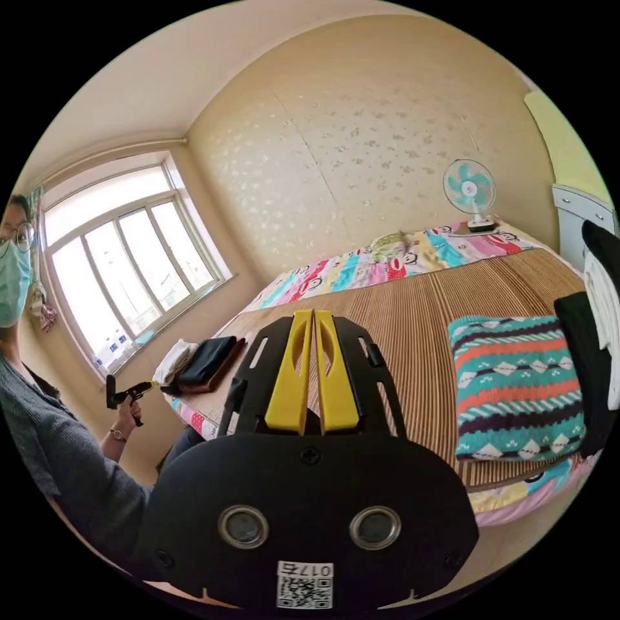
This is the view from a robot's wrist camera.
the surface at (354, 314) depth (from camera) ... 29.4 inches
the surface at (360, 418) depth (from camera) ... 2.4 inches
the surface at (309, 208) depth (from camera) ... 62.4 inches
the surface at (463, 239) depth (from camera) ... 32.4 inches
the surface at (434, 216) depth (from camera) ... 43.9 inches
